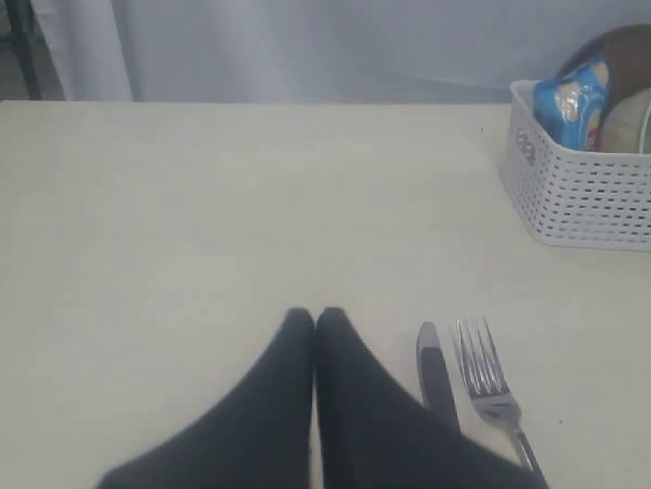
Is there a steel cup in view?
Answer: No.
Which of pixel (183, 84) or pixel (14, 133) is the shorter distance from the camera?
Answer: Pixel (14, 133), I think.
Checking: how far is pixel (108, 228) from pixel (433, 332)? (in cm) Roughly is fine.
Answer: They're about 28cm apart.
Is there a knife in view?
Answer: Yes.
Is there a grey curtain in view?
Answer: Yes.
